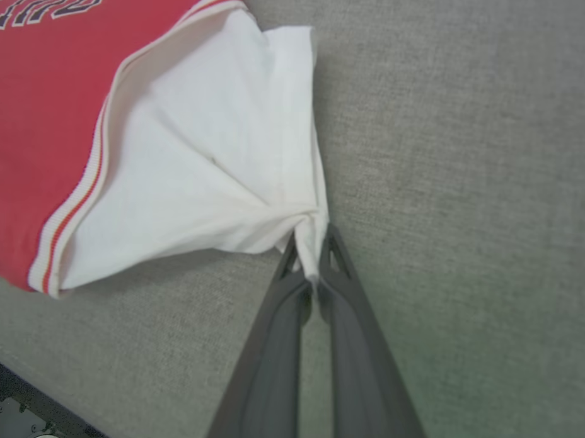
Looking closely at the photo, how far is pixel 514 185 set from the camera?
0.355 feet

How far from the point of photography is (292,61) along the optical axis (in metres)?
0.127

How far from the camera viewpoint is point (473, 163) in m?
0.113

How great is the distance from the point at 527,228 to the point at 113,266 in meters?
0.164

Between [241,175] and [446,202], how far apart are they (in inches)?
3.26

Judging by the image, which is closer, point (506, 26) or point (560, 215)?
point (560, 215)

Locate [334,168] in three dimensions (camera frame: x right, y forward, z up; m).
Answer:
(0.018, 0.129, 0.021)

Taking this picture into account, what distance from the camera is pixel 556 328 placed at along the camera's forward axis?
9.9 cm

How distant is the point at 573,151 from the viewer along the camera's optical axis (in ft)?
0.347

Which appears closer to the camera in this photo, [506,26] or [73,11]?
[506,26]

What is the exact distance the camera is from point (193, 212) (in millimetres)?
132

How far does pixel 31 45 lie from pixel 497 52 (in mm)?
248

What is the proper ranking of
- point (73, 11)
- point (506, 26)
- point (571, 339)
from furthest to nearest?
1. point (73, 11)
2. point (506, 26)
3. point (571, 339)

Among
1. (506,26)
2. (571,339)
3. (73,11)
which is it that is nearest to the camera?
(571,339)

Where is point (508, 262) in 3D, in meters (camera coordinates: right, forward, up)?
(0.078, 0.106, -0.016)

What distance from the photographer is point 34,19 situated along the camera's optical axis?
185 millimetres

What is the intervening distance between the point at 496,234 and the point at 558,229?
0.85 inches

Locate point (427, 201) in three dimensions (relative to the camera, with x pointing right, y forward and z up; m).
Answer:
(0.052, 0.116, 0.007)

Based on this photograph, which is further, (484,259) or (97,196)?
(97,196)

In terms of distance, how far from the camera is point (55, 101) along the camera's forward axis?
0.168 meters

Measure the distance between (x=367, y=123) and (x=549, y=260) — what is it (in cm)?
8.6

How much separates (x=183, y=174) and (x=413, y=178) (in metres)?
0.098

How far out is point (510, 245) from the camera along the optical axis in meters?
0.106
